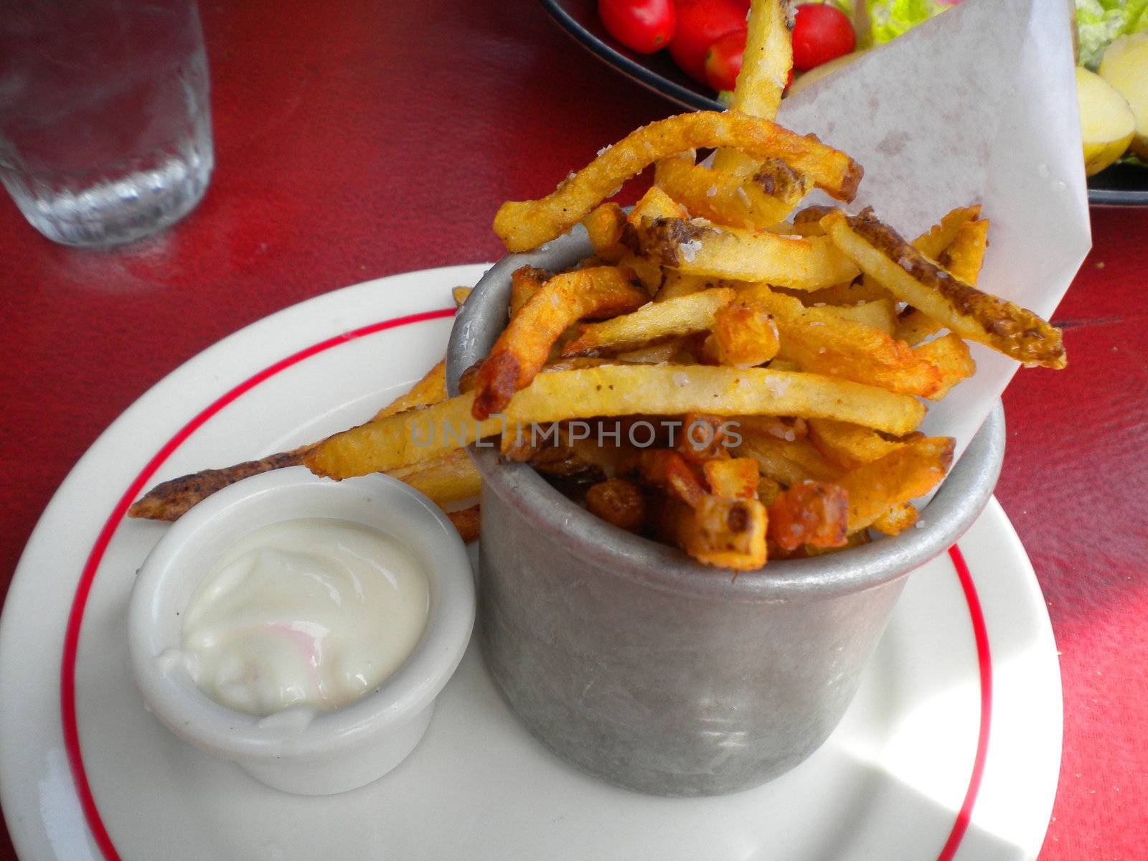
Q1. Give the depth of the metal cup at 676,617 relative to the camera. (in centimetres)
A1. That's 22.1 cm.

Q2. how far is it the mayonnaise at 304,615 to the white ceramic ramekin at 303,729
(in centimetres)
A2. Approximately 2.5 cm.

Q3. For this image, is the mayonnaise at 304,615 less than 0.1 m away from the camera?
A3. no

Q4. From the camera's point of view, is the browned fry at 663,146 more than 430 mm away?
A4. no

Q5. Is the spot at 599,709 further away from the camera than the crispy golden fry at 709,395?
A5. yes

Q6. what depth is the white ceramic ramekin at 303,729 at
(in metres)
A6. 0.227 m.

